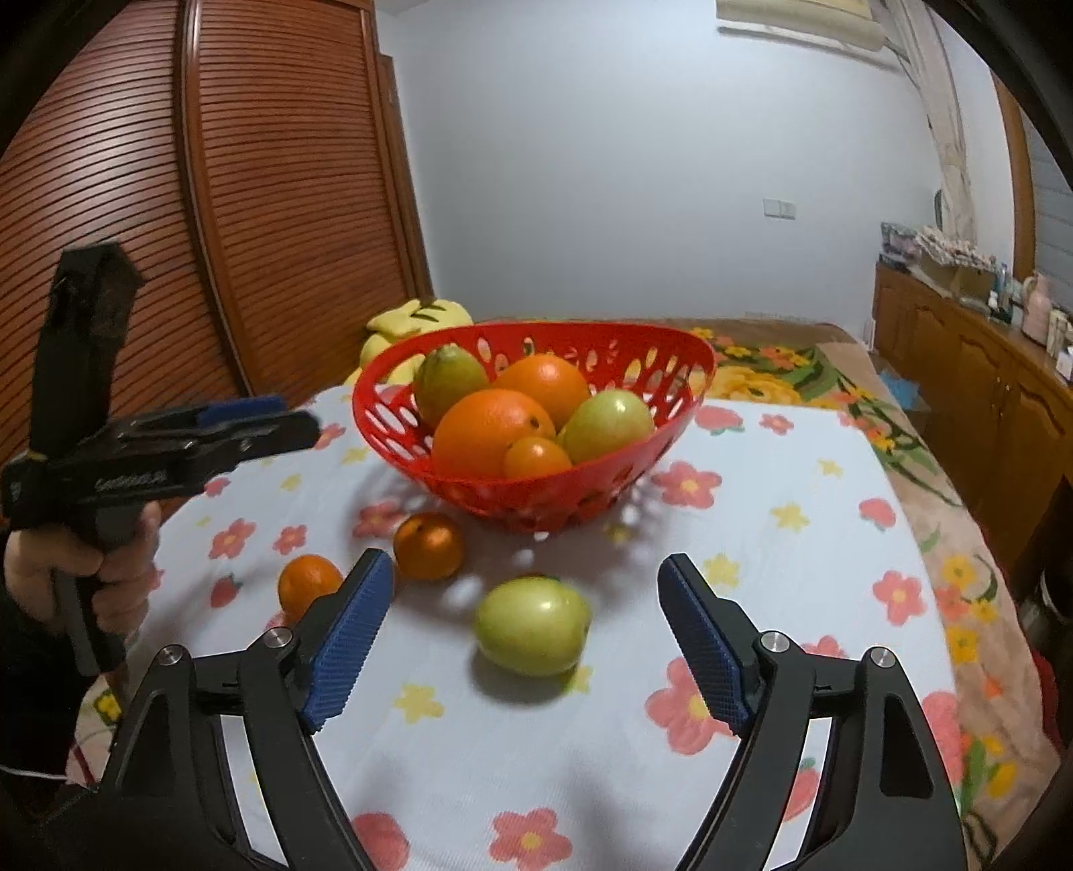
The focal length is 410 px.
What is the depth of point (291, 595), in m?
0.199
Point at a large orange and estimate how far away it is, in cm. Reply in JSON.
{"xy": [486, 421], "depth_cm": 23.4}
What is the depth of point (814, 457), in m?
0.288
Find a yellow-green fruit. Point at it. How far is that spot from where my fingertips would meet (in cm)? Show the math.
Where the fingertips would meet: at (529, 557), depth: about 12.9 cm
Yellow-green fruit: at (448, 373), depth: about 28.2 cm
Forward = object depth - fingertip depth = 28.2 - 12.9 = 15.3 cm
Right of the fingertips: about -5.5 cm
Down from the fingertips: about -8.6 cm
Straight-line distance = sqrt(forward^2 + right^2 + down^2) = sqrt(15.3^2 + (-5.5)^2 + (-8.6)^2) = 18.4 cm
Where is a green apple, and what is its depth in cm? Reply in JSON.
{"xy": [530, 624], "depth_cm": 16.6}
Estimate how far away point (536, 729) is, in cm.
16.1
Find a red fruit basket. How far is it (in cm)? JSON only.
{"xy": [657, 364], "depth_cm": 30.7}
